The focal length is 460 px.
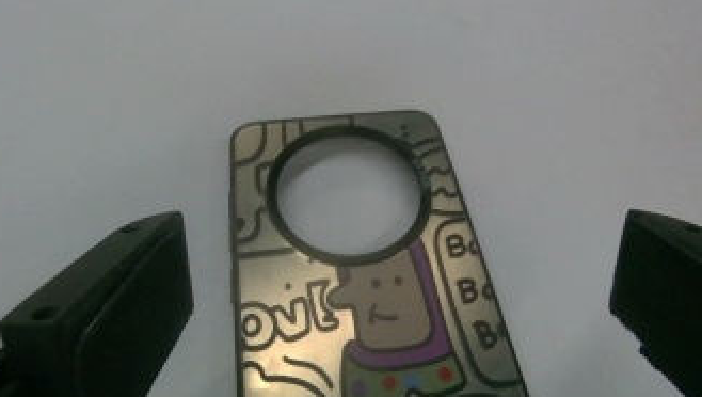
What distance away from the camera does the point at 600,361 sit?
0.146 metres

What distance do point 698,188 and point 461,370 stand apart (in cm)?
13.2

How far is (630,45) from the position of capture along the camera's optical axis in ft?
0.749

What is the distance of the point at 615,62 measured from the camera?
0.221 metres

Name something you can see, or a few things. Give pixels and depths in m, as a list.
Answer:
- round cutout [351, 195]: 0.172 m

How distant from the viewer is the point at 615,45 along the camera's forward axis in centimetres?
22.8

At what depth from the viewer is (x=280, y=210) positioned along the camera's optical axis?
0.166 meters

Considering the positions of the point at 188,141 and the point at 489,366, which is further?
the point at 188,141

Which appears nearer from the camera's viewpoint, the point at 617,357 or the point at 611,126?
the point at 617,357

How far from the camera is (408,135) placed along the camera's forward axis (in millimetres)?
174

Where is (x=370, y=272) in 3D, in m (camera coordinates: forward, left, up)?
(0.144, -0.006, -0.023)

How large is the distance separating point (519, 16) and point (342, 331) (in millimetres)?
187

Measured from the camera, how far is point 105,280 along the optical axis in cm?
6.7

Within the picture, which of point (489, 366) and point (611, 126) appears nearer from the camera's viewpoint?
point (489, 366)

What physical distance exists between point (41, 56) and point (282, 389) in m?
0.177

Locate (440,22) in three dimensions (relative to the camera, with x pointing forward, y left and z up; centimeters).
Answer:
(22.7, -4.4, 8.7)

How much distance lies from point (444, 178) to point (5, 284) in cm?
14.9

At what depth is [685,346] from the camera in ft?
0.245
